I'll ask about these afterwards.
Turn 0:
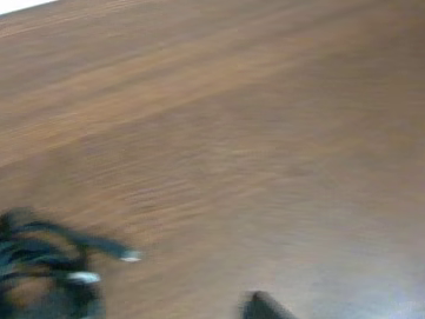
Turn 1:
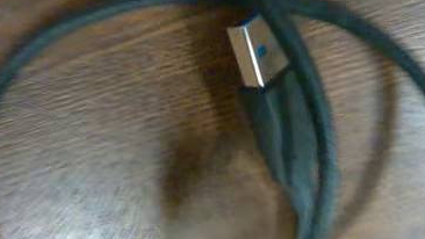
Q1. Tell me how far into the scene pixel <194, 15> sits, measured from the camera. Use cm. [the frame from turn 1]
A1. 8.1 cm

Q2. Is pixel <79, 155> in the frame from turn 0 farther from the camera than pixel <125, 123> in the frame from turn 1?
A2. yes

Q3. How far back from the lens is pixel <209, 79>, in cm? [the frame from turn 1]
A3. 8.6 cm

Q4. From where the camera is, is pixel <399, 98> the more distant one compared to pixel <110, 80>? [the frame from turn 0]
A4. yes

